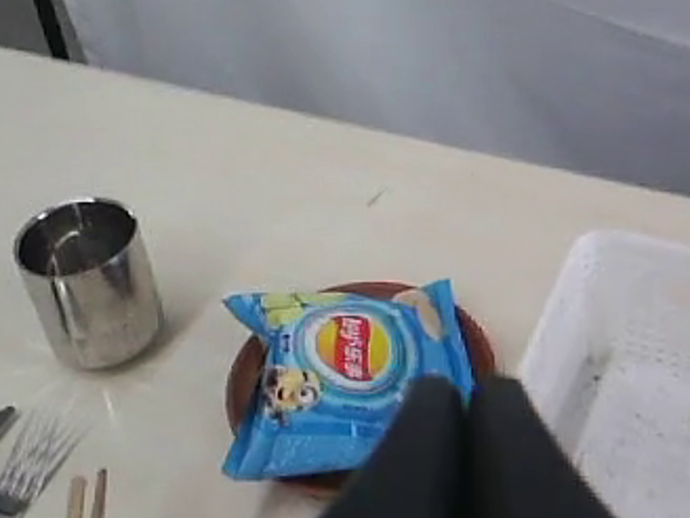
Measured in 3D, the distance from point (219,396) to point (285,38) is 659 millimeters.
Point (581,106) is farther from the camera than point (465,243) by 409 millimeters.
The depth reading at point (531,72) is 1081 millimeters.
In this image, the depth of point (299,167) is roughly 751 millimeters.
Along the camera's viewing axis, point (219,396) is 607 millimeters out.
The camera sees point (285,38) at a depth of 1179 millimeters.
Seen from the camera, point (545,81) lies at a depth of 1082 millimeters.
